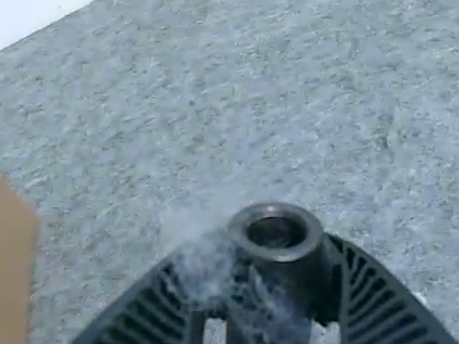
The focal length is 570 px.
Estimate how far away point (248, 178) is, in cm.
27.4
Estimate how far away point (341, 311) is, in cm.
10.1
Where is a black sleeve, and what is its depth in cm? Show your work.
Position in the image: (269, 305)
Opposite edges: (224, 225), (309, 342)
Apparent size = √((309 - 224)² + (342 - 225)²) = 145 px
Physical size ≈ 2.9 cm
Distance = focal length · physical size / apparent size = 570 · 2.9 / 145 = 11.4 cm
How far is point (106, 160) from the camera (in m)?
0.31
